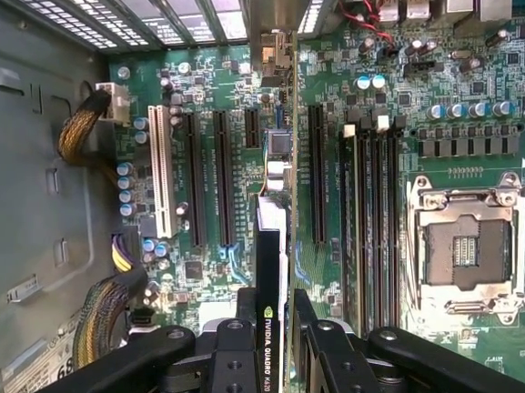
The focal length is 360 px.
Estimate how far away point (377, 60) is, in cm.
22.4
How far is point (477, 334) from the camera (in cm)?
23.9
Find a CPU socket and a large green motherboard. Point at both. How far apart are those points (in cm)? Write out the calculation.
CPU socket: at (468, 245), depth ≈ 23.4 cm
Large green motherboard: at (441, 171), depth ≈ 23.1 cm
Difference in the image plane ≈ 5.2 cm
Depth difference = 23.4 − 23.1 = 0.3 cm
Distance = √(difference in the image plane² + depth difference²) = √(5.2² + 0.3²) = 5.2 cm
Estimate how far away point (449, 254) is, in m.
0.235
